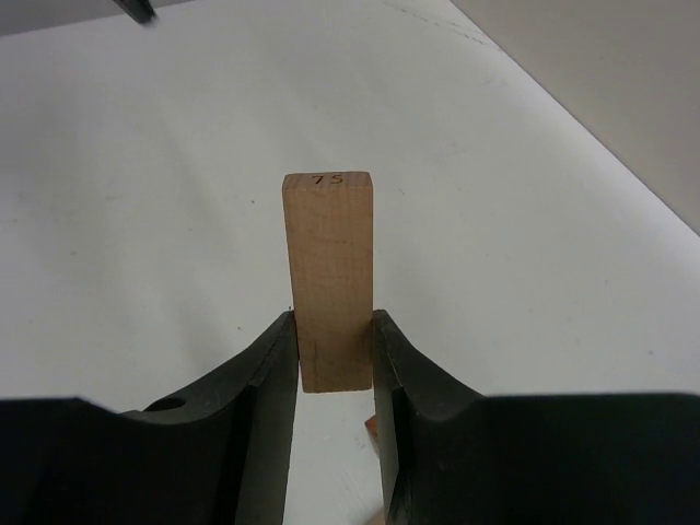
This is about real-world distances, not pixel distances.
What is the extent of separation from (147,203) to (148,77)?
184 millimetres

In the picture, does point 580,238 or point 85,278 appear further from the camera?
point 580,238

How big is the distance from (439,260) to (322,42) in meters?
0.34

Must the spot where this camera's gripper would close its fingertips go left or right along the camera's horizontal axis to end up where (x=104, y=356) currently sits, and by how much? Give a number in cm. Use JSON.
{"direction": "left", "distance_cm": 18.8}

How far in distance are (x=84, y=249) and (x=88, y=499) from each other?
406mm

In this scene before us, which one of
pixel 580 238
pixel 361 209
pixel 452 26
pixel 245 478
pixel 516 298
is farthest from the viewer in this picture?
pixel 452 26

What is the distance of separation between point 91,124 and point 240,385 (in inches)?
18.71

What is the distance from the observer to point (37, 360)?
327mm

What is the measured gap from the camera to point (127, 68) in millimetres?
497

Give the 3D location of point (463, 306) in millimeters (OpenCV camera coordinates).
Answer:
(101, 37, 392)

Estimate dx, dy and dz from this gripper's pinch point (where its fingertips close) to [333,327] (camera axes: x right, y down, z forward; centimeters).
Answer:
(-0.1, 0.0, -1.2)

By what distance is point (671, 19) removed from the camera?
0.42 metres

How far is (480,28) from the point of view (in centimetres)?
62.1

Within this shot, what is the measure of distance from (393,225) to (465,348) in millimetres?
136

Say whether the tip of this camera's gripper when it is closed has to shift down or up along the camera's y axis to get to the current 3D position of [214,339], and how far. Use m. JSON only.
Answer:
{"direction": "down", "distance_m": 0.041}

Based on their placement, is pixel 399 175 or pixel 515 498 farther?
pixel 399 175

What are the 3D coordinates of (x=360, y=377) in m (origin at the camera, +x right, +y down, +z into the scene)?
(0.003, 0.038, 0.148)

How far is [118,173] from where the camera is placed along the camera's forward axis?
42.2cm

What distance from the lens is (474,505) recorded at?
0.04 m

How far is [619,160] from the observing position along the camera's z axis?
51.8 centimetres

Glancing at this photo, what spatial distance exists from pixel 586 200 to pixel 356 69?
315 millimetres

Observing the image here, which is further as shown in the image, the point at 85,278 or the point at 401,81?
the point at 401,81

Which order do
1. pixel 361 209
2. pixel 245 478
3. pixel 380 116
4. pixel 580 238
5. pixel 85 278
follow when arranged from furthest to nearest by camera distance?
pixel 380 116
pixel 580 238
pixel 85 278
pixel 361 209
pixel 245 478

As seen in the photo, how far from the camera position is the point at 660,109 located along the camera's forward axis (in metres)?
0.46

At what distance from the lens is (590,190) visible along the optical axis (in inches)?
18.93

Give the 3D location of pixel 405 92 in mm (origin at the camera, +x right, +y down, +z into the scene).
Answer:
(65, -212, 528)

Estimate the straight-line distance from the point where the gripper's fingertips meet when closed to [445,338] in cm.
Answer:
24.6
